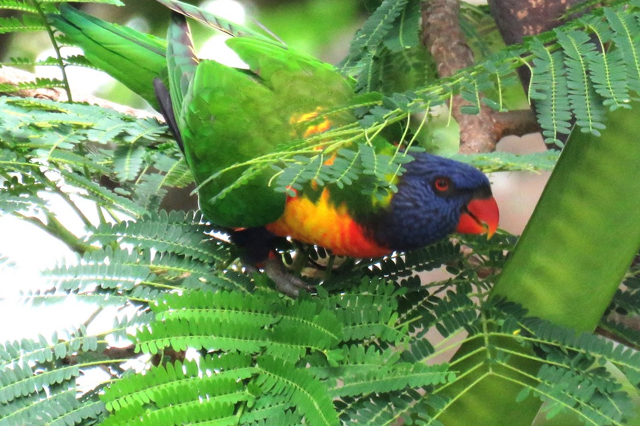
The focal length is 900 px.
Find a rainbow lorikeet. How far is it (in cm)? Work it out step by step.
Location: (281, 120)
Opposite edges: (57, 19), (490, 232)
Span in pixels = √((490 - 57)² + (232 - 19)²) = 483 px
True span ≈ 25.0 cm
Distance = focal length × true span / span in pixels = 900 × 25.0 / 483 = 46.6 cm
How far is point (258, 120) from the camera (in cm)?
47.6
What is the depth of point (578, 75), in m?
0.357
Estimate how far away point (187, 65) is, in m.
0.513
